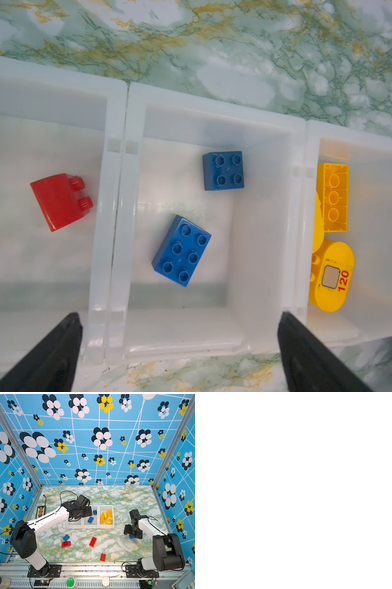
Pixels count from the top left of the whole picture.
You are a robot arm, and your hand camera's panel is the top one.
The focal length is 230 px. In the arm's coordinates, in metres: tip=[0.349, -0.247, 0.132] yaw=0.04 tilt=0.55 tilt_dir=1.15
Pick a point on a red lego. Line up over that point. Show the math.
Red lego: pixel (63, 200)
Spot straight below the gripper: (140, 256)
Offset right in the picture: about -0.056 m
Offset up in the picture: about 0.047 m
Picture right, in the arm's axes = (cos(yaw), sin(yaw)) = (cos(0.04), sin(0.04)) = (0.999, 0.040)
Picture up, in the arm's axes = (-sin(yaw), cos(yaw)) = (-0.040, 0.999)
Move = offset right * picture right + offset up * picture up = -0.056 * (0.999, 0.040) + 0.047 * (-0.040, 0.999) = (-0.058, 0.045) m
Goal = tip + move = (0.349, -0.247) + (-0.058, 0.045) = (0.291, -0.202) m
Length of the move = sqrt((-0.058)^2 + 0.045^2) = 0.073 m
Lined up before moving (within 0.02 m)? 0.073 >= 0.02, so no
